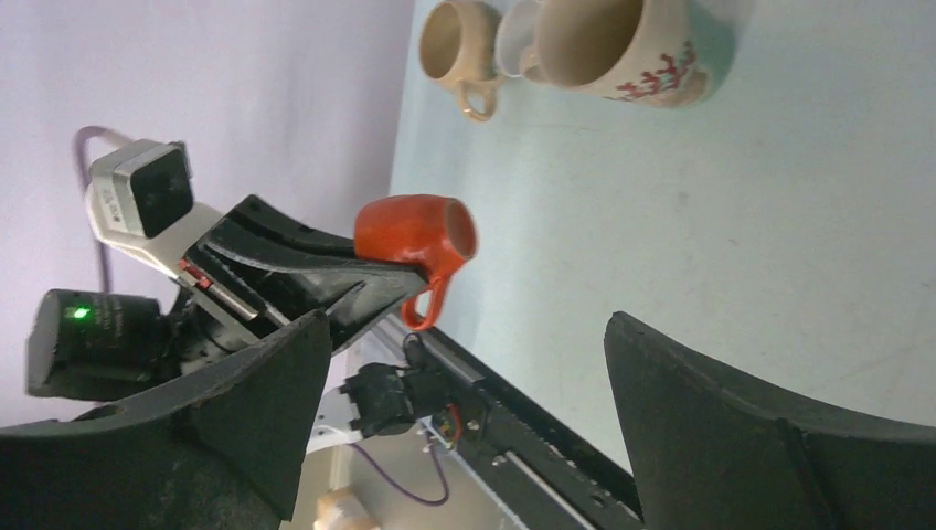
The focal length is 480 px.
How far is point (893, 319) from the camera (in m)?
0.302
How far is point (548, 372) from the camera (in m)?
0.539
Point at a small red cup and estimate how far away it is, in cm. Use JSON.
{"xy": [414, 229], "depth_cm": 26.3}
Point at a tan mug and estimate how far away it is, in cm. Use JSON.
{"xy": [586, 44], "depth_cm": 34.8}
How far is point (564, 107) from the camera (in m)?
0.501
